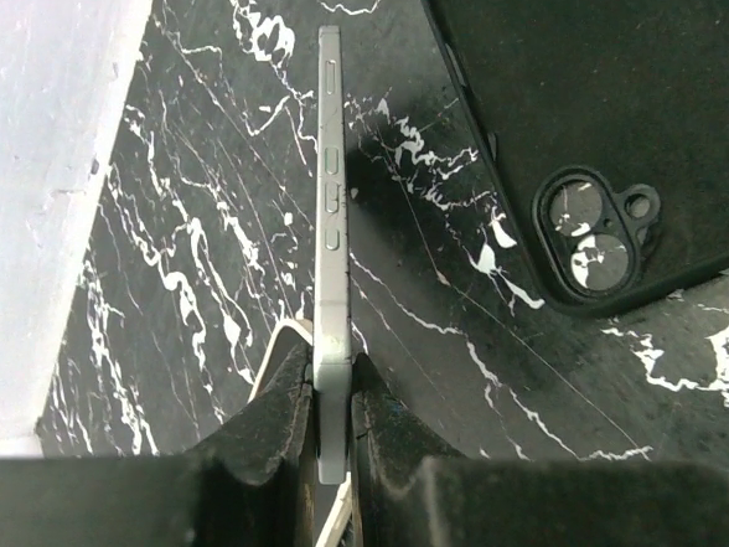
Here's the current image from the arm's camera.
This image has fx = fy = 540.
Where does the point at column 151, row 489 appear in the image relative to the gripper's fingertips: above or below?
below
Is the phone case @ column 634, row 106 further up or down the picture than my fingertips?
up
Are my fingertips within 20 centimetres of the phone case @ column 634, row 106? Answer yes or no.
yes
